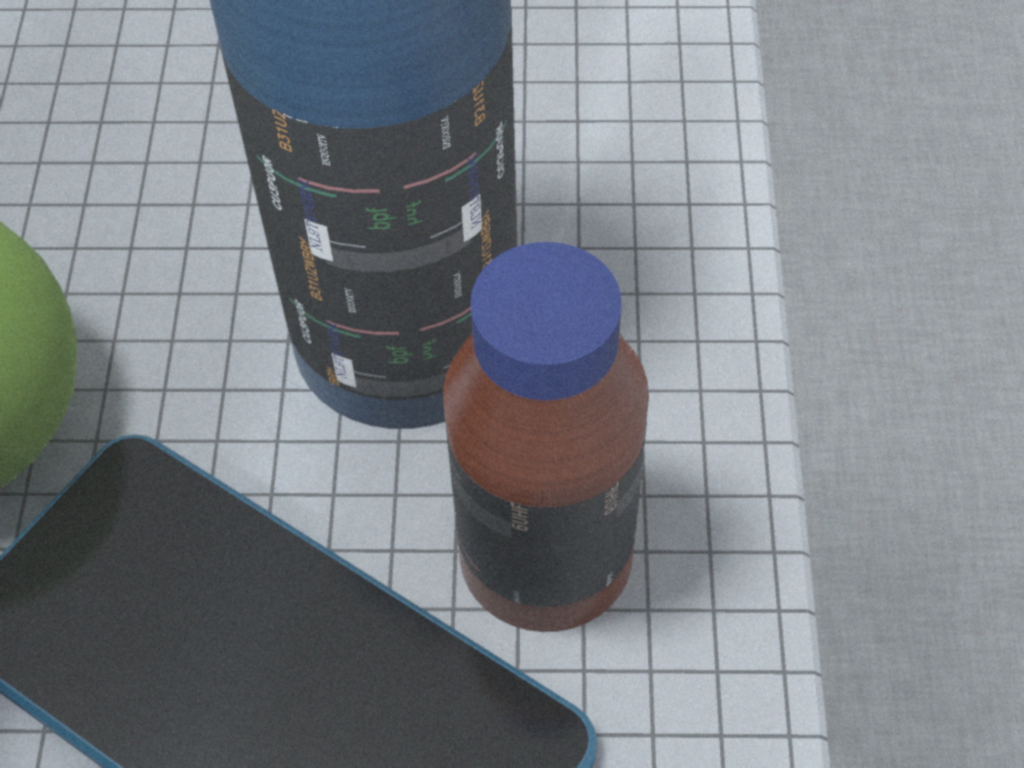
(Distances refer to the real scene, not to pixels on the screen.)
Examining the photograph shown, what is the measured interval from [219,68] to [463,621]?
206 millimetres

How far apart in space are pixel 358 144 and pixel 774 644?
16.2 centimetres

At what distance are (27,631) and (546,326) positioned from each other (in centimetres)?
16.4

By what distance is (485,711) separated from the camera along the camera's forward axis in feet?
1.24

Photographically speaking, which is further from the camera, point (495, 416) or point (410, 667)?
point (410, 667)

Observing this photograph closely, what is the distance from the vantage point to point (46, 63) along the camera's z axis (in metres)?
0.51

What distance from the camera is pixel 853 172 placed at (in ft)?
5.51

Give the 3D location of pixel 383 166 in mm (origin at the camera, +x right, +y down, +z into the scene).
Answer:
(-27, -46, 339)

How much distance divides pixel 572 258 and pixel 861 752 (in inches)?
43.59

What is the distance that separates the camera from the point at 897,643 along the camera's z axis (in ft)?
4.57

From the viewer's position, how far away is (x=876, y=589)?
1420 mm

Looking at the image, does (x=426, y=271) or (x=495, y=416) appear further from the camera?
(x=426, y=271)

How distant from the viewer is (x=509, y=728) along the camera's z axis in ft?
1.23

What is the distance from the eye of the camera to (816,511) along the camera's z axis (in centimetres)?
146.3

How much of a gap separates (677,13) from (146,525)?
0.782ft

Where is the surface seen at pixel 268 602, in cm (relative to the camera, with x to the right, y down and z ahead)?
(-6.0, 5.4, 39.3)

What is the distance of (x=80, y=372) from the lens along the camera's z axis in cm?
44.1

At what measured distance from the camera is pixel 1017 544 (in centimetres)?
144.1

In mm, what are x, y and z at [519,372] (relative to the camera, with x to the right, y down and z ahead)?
(1, -2, 312)

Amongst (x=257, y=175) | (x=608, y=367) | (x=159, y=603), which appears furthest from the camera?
(x=159, y=603)

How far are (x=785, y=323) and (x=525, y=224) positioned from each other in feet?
0.27

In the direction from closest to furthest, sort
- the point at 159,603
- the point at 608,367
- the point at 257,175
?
the point at 608,367 → the point at 257,175 → the point at 159,603

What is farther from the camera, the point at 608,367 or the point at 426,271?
the point at 426,271
